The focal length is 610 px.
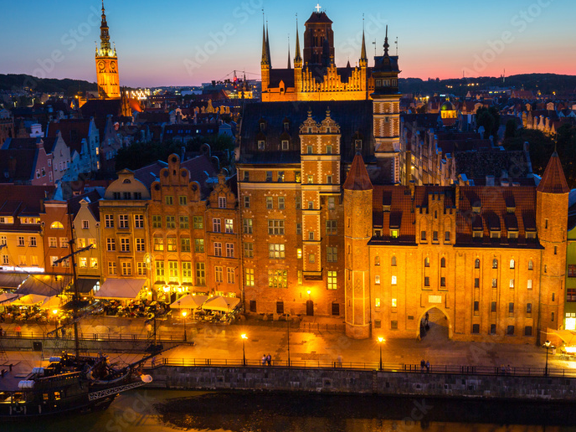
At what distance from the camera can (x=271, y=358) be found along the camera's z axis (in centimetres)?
4665

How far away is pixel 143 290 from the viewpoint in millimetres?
57055

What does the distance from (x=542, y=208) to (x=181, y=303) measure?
30456mm

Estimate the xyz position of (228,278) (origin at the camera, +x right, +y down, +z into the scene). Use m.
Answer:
(-5.47, 5.67, 55.89)

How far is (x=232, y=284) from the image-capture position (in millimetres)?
55913

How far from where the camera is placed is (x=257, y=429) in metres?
42.8

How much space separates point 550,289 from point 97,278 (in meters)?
39.5

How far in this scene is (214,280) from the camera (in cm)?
5626

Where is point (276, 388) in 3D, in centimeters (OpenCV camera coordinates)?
(-85, 1287, 4622)

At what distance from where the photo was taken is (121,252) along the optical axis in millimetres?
56997

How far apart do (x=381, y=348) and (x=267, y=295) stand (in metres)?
12.0

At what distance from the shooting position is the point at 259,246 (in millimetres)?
54038

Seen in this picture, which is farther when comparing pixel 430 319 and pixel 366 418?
pixel 430 319

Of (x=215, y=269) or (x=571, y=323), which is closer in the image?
(x=571, y=323)

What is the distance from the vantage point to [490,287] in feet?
157

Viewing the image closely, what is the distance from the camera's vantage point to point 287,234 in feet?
175

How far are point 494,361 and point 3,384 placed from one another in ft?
118

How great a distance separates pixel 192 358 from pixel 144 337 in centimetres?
529

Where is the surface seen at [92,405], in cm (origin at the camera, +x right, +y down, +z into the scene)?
(-1441, 1395, 4534)

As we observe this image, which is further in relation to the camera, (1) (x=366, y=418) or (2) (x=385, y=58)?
(2) (x=385, y=58)

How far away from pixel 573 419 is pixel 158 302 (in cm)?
3461
